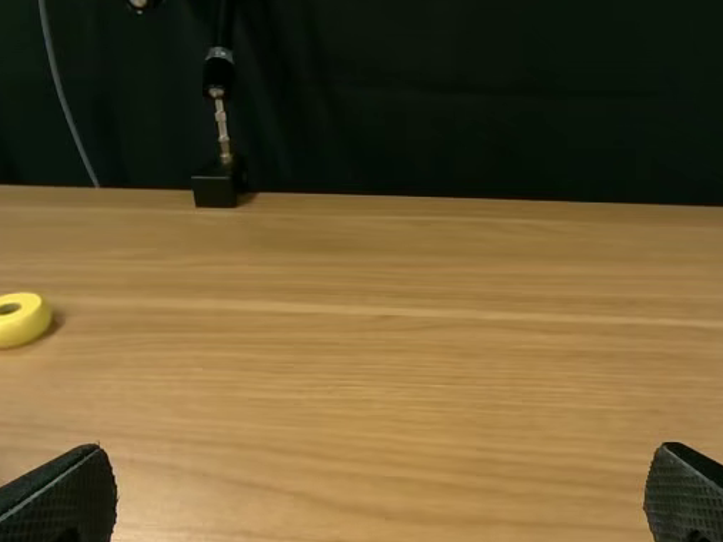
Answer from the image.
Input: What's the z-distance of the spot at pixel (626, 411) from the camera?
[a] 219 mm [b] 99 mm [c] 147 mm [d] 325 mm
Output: d
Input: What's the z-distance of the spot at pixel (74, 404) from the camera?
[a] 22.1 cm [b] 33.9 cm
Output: b
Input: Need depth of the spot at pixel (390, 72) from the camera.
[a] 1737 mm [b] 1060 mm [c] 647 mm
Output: c
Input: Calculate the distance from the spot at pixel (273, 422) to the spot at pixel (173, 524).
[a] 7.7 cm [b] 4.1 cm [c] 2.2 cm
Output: a
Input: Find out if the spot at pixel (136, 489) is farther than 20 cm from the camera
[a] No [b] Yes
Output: b
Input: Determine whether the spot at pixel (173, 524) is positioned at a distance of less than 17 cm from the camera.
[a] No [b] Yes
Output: a
